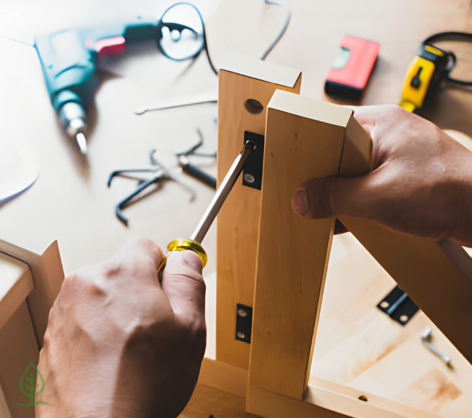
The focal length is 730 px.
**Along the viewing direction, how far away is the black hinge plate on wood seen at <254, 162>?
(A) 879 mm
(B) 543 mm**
(B) 543 mm

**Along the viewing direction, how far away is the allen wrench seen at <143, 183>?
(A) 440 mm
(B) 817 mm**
(B) 817 mm

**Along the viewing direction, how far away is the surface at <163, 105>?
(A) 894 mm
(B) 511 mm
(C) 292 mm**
(A) 894 mm

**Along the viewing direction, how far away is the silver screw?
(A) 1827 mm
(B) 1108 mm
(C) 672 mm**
(C) 672 mm

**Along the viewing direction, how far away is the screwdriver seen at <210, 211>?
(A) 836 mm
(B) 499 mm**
(B) 499 mm

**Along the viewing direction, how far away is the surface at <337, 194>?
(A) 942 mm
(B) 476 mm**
(B) 476 mm

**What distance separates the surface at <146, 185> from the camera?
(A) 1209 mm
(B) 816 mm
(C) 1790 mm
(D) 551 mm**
(B) 816 mm

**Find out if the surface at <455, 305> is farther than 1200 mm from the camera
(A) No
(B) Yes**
(A) No

